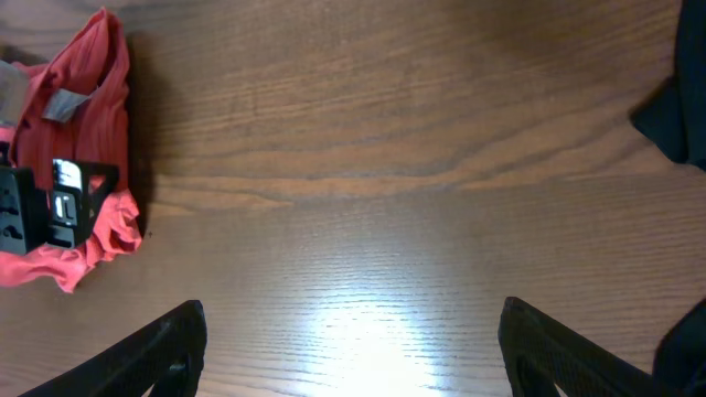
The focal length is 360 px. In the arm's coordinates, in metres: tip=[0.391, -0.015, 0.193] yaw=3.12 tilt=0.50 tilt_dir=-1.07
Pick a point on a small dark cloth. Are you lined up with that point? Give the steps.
Small dark cloth: at (667, 119)
Where the gripper would land: (415, 240)
Gap right in the picture ≈ 0.167 m
Gap up in the picture ≈ 0.089 m
Picture right, in the arm's axes = (cos(yaw), sin(yaw)) = (cos(3.12), sin(3.12)) = (-1.000, 0.022)
Picture up, in the arm's axes = (-sin(yaw), cos(yaw)) = (-0.022, -1.000)
Move = gap right × picture right + gap up × picture up = 0.167 × (-1.000, 0.022) + 0.089 × (-0.022, -1.000) = (-0.169, -0.085) m
Goal = tip + move = (0.391, -0.015) + (-0.169, -0.085) = (0.222, -0.100) m
Length of the move = √((-0.169)² + (-0.085)²) = 0.189 m
Lined up (within 0.02 m)? 0.189 ≥ 0.02, so no
